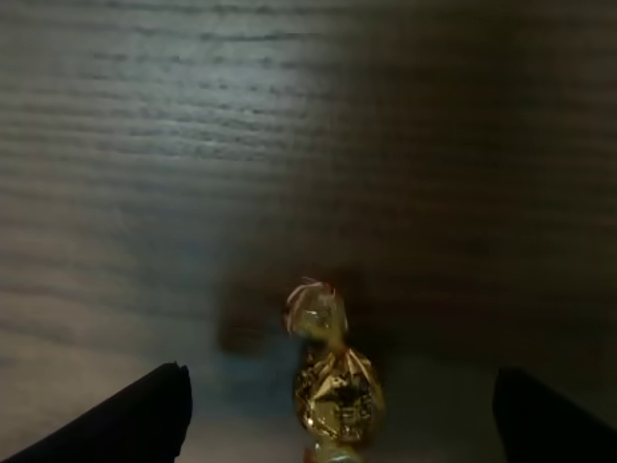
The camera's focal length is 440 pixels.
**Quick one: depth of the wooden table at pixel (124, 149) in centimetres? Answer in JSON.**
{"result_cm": 10.3}

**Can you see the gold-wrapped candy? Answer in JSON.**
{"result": true}

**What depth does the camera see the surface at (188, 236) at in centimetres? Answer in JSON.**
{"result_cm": 10.7}

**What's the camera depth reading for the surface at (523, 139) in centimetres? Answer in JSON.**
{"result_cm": 9.1}

